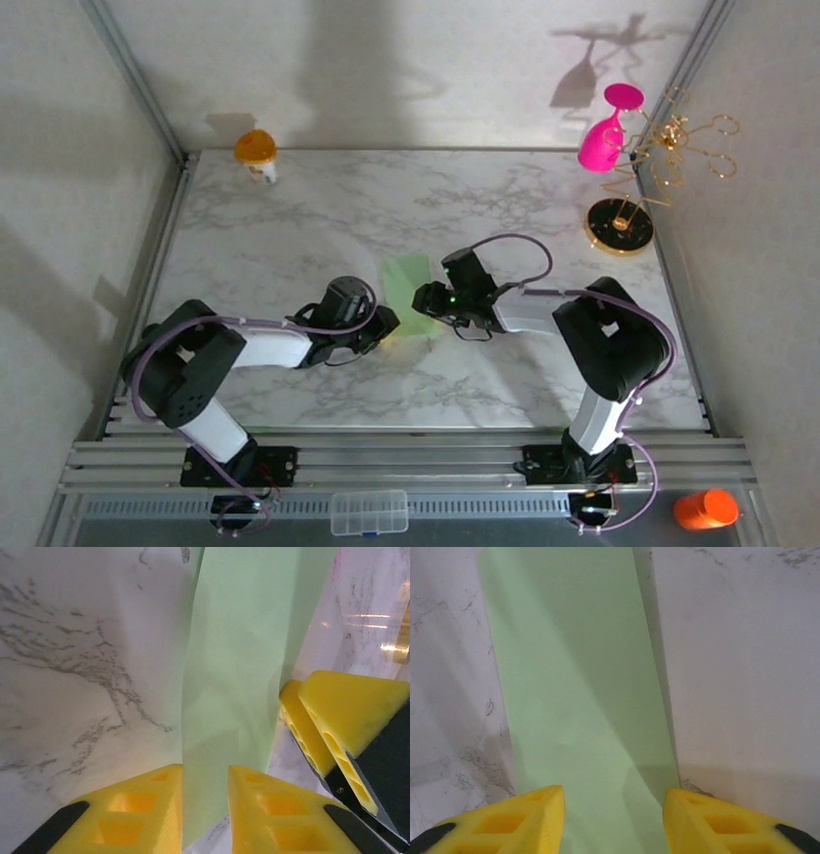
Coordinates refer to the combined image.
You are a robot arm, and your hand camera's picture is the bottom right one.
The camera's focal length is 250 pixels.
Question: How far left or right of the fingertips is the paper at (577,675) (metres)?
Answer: left 0.018 metres

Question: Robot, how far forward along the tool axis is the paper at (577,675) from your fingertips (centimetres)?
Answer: 3.9 centimetres

